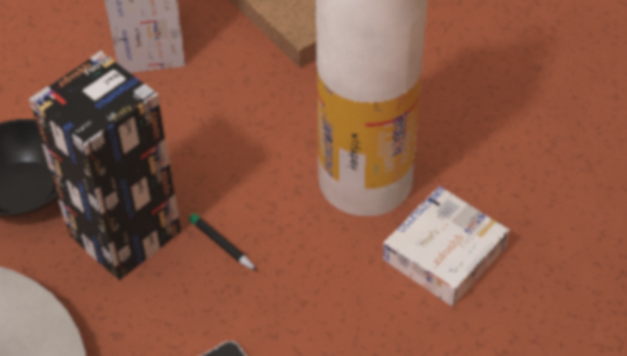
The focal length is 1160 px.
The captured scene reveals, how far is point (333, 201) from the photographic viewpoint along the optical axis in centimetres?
106.9

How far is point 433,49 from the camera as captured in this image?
119.8cm

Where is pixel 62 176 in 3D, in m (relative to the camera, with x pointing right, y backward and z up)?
(-0.209, -0.965, 0.002)

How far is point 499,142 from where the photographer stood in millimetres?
1118

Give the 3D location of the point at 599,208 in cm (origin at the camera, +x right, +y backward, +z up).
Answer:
(26.2, -106.8, -2.7)

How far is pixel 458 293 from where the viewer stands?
3.277ft

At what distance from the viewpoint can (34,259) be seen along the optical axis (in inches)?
40.96

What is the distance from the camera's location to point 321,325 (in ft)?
3.26

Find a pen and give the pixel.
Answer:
(221, 241)

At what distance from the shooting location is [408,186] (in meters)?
1.07

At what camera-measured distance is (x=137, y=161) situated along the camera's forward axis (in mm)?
943
